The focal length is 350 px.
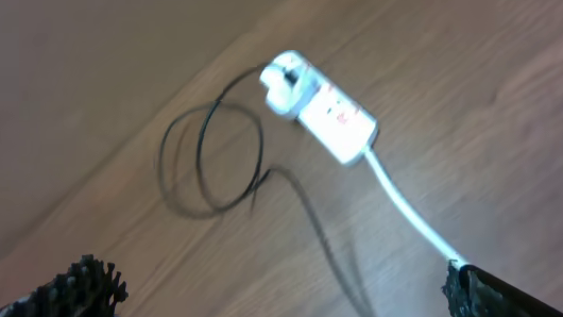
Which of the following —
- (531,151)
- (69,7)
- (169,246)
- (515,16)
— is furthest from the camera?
(169,246)

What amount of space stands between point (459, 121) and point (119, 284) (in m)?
0.567

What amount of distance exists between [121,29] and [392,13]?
1.313 feet

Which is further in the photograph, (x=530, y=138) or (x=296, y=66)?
(x=296, y=66)

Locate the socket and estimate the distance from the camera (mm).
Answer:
(336, 122), 461 mm

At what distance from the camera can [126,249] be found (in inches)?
23.17

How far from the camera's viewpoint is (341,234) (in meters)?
0.439

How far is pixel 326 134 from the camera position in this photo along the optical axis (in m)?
0.463

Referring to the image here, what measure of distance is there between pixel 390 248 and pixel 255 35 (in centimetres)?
41.7

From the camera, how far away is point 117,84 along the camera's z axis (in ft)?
1.877

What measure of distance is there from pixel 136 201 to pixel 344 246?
381 millimetres

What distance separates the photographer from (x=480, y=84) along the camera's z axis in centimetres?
41.9

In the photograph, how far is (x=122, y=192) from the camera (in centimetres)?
63.3

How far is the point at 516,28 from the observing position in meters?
0.419

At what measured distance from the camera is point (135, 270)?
0.566 meters

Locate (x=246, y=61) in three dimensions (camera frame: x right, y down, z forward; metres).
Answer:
(-0.059, -0.168, 0.596)

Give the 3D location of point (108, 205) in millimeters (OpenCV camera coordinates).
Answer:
(-317, 87, 637)

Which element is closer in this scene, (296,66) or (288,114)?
(288,114)
